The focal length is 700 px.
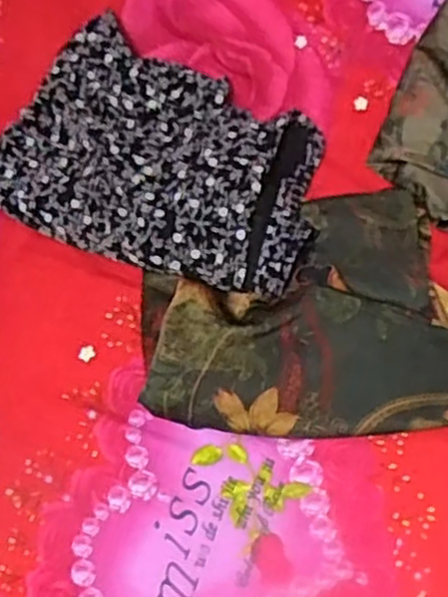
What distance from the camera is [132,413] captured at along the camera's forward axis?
0.597 meters

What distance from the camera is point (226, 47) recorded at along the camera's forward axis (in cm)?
72.1

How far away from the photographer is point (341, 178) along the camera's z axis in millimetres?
652

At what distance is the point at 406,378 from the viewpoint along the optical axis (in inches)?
21.65

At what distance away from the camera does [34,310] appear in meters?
0.658

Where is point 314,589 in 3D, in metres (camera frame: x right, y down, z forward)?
(0.069, 0.226, 0.513)

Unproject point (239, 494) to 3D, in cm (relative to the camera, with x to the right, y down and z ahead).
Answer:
(1.2, 15.9, 55.4)

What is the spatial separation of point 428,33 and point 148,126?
0.857 feet

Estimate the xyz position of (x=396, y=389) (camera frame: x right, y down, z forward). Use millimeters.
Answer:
(139, 73, 549)

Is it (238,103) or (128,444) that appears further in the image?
(238,103)

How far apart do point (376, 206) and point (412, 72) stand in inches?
5.31

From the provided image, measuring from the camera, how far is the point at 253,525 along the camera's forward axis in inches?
21.30

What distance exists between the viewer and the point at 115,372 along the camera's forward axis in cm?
61.7

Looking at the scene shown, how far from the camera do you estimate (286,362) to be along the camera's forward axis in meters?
0.563

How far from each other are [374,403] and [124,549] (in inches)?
9.23

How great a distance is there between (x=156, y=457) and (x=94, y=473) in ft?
0.172

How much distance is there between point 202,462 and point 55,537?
13.4cm

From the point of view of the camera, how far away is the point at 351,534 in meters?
0.522

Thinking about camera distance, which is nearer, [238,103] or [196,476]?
[196,476]

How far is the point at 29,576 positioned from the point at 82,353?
0.191m
